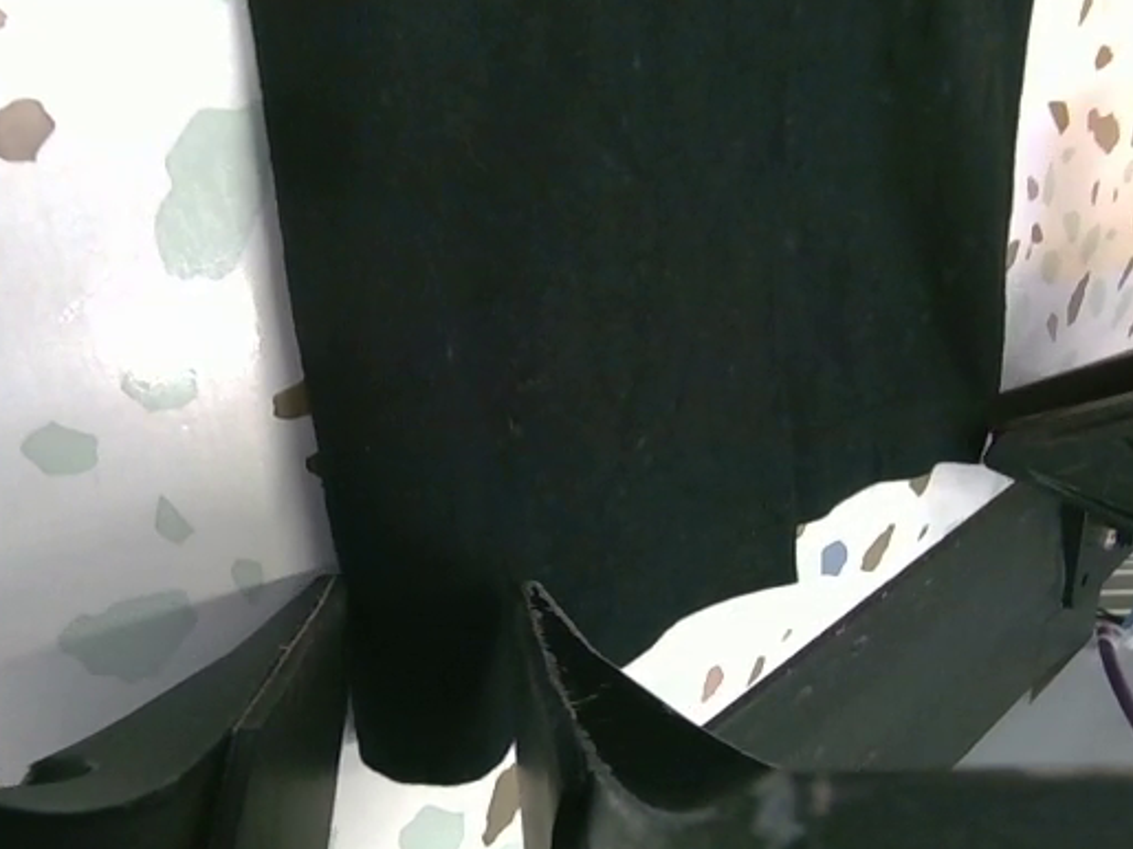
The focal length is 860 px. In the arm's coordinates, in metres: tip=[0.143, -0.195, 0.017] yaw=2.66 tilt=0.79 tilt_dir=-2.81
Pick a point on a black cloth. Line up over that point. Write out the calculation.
Black cloth: at (647, 192)
Where the gripper would land: (423, 592)
Error right in the picture: about 0.054 m
Error up in the picture: about 0.067 m
Picture right, in the arm's axes = (cos(yaw), sin(yaw)) = (cos(2.66), sin(2.66)) = (-0.886, 0.463)
Picture up, in the arm's axes = (-sin(yaw), cos(yaw)) = (-0.463, -0.886)
Move = error right * picture right + error up * picture up = 0.054 * (-0.886, 0.463) + 0.067 * (-0.463, -0.886) = (-0.079, -0.034) m
New position = tip + move = (0.143, -0.195) + (-0.079, -0.034) = (0.064, -0.229) m
Distance to move = sqrt((-0.079)^2 + (-0.034)^2) = 0.086 m
Already lined up (within 0.02 m)? 0.086 >= 0.02, so no
